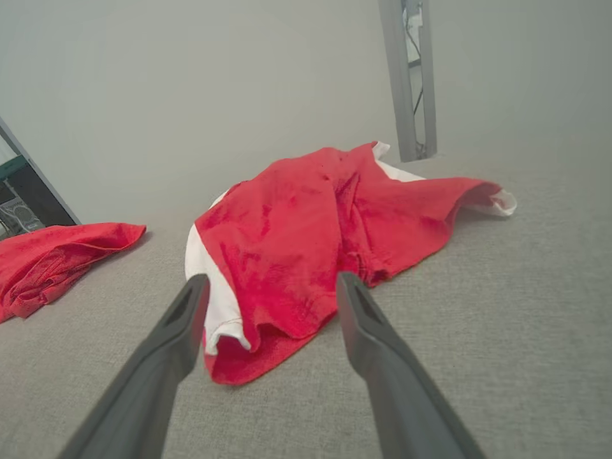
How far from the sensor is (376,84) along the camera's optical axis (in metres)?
0.59

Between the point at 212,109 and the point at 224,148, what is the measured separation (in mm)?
87

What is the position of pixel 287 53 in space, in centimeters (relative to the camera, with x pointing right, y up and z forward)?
(-3.6, 32.9, 58.4)

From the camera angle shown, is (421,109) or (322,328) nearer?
(322,328)

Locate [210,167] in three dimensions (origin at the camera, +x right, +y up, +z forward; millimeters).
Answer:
(-232, 151, 745)

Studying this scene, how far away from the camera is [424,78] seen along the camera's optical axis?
582 mm

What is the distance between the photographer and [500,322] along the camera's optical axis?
0.18 meters

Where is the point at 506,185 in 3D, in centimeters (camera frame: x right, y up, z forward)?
(17.1, 3.8, 29.0)

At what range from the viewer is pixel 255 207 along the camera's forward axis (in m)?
0.30

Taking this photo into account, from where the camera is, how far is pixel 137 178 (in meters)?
0.80

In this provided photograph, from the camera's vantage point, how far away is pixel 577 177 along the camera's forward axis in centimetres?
27.7

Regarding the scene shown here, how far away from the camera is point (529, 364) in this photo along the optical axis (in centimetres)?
15.5

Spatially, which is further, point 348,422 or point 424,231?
point 424,231

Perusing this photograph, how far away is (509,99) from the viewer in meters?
0.58

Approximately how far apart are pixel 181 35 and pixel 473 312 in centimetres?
67.9

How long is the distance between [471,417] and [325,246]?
0.12 m

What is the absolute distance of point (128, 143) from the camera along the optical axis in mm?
742

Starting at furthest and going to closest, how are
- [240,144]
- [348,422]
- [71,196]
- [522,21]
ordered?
[71,196]
[240,144]
[522,21]
[348,422]

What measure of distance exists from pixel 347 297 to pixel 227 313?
12.0 centimetres

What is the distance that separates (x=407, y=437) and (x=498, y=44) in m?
0.65

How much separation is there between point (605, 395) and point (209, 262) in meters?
0.24

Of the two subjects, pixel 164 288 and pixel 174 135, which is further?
pixel 174 135

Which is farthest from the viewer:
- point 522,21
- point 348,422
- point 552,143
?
point 522,21
